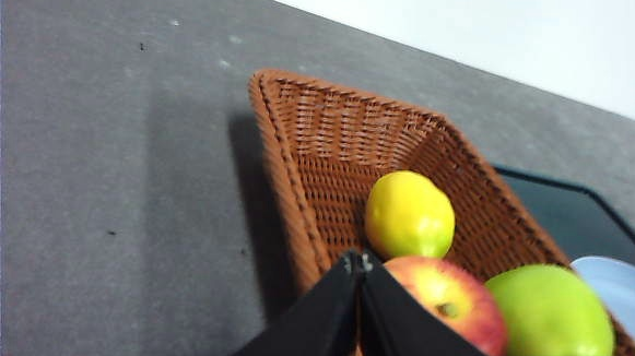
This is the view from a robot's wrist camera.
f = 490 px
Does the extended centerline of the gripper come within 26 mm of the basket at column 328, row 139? no
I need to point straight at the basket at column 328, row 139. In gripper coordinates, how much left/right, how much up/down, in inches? 1.0 in to the left, 2.0 in down
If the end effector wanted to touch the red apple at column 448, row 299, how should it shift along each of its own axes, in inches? 1.6 in to the right, 2.5 in down, 2.9 in forward
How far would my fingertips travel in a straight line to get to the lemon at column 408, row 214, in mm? 173 mm
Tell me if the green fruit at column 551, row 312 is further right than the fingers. yes
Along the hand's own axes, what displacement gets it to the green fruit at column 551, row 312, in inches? 3.7 in to the right, 3.2 in down, 3.5 in forward
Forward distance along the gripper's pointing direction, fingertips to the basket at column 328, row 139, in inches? 10.9 in
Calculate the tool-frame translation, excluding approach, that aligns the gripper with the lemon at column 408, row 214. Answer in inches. 1.2 in to the right, 2.4 in down
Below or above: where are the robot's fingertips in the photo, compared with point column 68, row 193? below
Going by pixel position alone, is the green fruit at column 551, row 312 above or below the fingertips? below
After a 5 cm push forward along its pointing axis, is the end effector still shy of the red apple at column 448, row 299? yes
